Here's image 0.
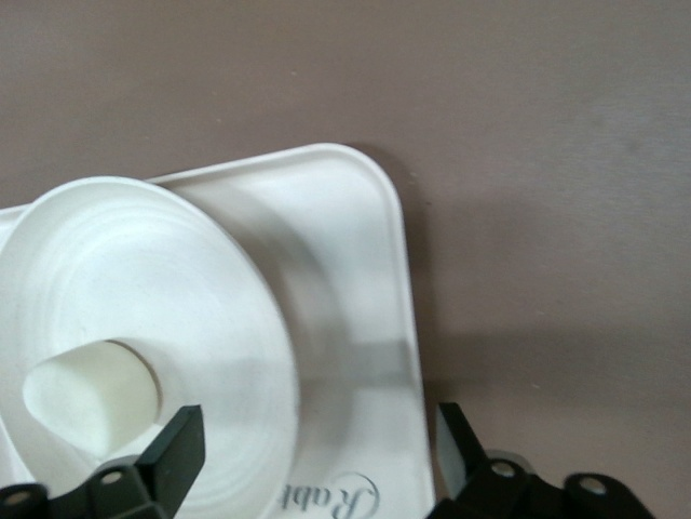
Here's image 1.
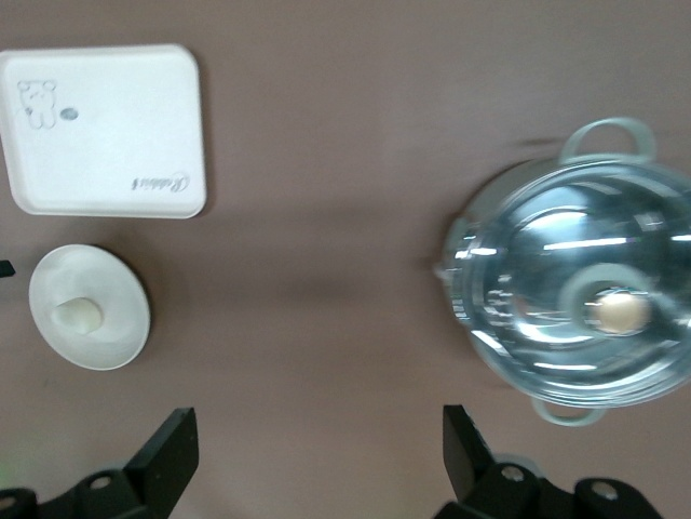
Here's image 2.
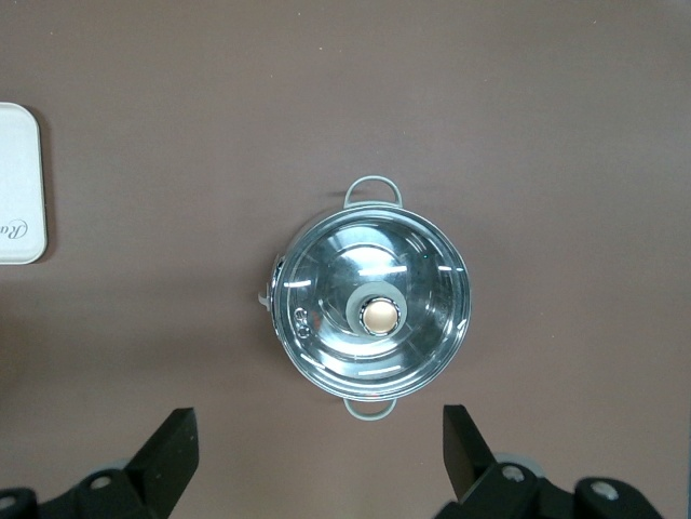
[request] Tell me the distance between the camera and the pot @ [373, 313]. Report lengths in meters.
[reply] 0.453
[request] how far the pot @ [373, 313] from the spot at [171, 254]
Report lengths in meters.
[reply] 0.330
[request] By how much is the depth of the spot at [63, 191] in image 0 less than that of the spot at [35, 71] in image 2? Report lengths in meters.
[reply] 0.363
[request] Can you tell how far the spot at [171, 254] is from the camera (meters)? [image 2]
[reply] 0.607
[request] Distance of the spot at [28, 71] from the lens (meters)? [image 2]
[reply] 0.565
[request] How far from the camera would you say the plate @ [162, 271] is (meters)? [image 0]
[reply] 0.217
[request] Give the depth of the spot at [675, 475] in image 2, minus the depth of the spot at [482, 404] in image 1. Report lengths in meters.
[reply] 0.137
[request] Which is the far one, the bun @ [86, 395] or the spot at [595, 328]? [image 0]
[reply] bun @ [86, 395]
